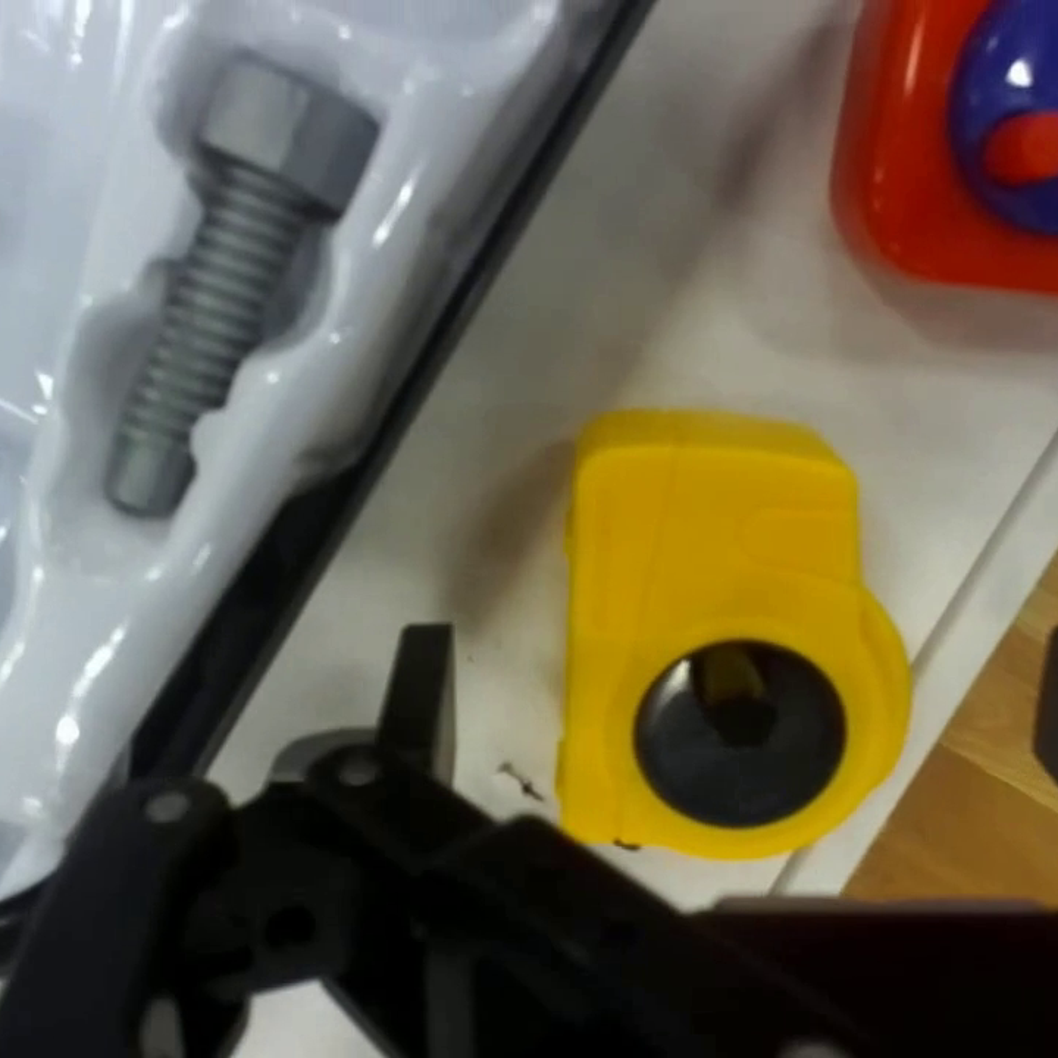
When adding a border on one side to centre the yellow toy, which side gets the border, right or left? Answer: right
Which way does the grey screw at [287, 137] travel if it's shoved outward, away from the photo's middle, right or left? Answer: left
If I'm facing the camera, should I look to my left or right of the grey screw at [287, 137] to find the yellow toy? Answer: left
